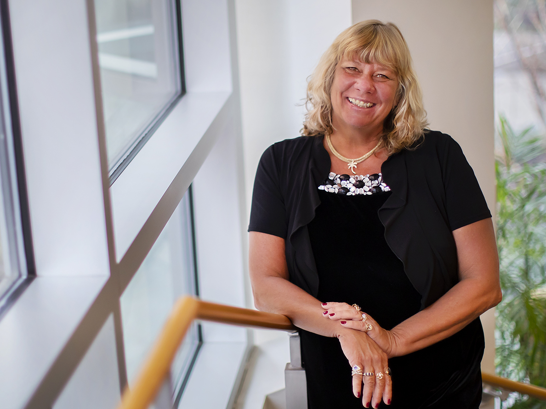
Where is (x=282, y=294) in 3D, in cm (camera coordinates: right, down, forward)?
(3, 26, 198)

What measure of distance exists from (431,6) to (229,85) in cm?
93

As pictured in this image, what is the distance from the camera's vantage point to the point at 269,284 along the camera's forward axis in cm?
201

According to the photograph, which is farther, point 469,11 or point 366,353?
point 469,11

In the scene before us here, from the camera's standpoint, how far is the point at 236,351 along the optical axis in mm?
3103

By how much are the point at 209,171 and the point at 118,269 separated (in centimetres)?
149

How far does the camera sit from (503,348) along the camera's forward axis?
14.1ft

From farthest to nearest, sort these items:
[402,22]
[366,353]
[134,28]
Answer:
[402,22], [134,28], [366,353]

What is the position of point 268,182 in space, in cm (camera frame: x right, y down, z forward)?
(-2, -7, 209)

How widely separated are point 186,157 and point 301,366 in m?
0.72

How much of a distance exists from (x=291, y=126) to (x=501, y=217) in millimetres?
1842

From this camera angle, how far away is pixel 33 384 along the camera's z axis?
1.10 meters

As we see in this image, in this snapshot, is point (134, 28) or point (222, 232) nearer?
point (134, 28)

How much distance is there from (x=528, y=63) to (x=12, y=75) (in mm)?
4854

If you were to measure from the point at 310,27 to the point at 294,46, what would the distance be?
0.40 feet

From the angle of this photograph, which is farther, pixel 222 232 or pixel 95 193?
pixel 222 232

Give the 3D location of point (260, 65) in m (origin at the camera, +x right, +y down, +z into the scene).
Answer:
(-0.06, -0.61, 3.00)

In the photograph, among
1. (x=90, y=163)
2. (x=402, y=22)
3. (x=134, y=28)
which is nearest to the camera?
(x=90, y=163)

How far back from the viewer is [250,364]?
3.17 meters

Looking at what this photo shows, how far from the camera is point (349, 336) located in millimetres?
1870

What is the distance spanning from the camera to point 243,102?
2981mm

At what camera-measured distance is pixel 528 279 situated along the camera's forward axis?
4327 mm

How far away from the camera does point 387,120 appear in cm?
216
